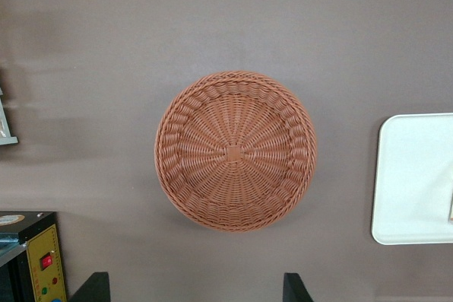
How much more forward travel do the fingers need to be level with the basket at (x=234, y=152)?
about 16.5 inches
Please say if the basket at (x=234, y=152) is on the left or right of the tool.
right
in gripper frame, up/down to the basket at (x=234, y=152)?
up: 1.6 inches
